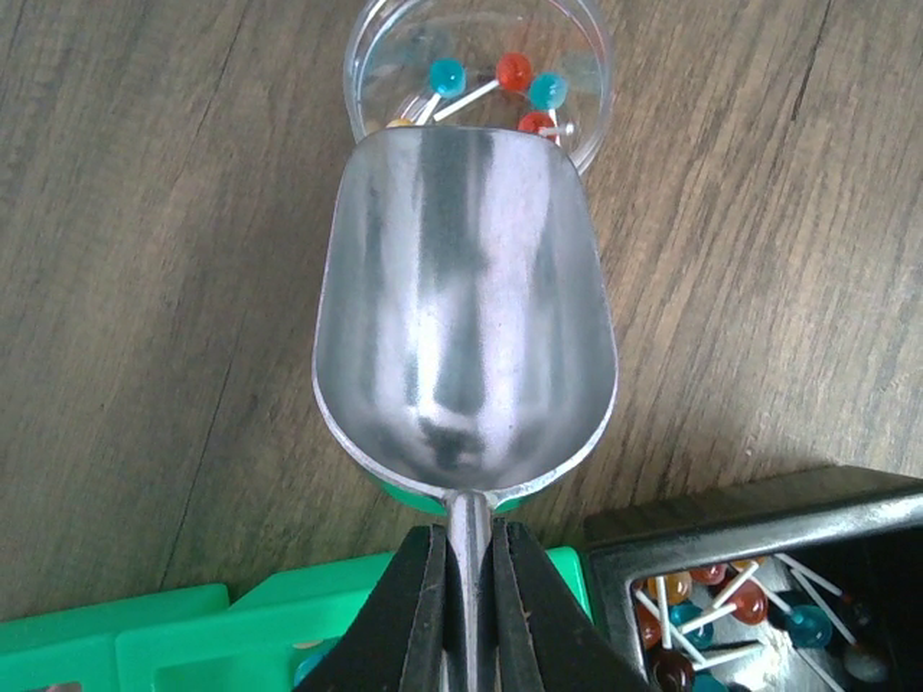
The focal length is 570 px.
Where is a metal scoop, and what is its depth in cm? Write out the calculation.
Pixel: (466, 346)
Edge pixels: (315, 390), (604, 424)
Apparent span = sqrt((604 - 315)^2 + (424 - 390)^2) = 291 px
Physical span ≈ 5.4 cm
Distance = focal length * physical span / apparent span = 570 * 5.4 / 291 = 10.6 cm
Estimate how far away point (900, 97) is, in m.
0.220
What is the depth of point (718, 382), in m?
0.217
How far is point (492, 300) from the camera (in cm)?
10.6
